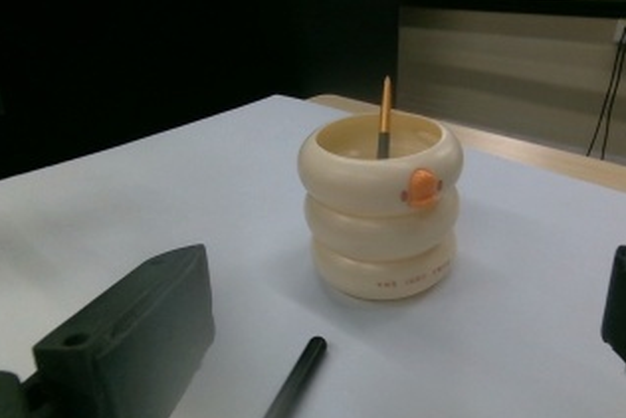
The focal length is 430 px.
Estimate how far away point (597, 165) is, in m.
0.476
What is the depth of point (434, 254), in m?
0.272
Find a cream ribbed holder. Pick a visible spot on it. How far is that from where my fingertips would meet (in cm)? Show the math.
Where the fingertips would meet: at (404, 257), depth ≈ 11.2 cm
Cream ribbed holder: at (381, 207), depth ≈ 23.7 cm
Forward = object depth - fingertip depth = 23.7 - 11.2 = 12.5 cm
Right of the fingertips ≈ -0.3 cm
Down from the fingertips ≈ -2.1 cm
Straight-line distance = √(forward² + right² + down²) = √(12.5² + (-0.3)² + (-2.1)²) = 12.7 cm
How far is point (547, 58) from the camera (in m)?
1.418
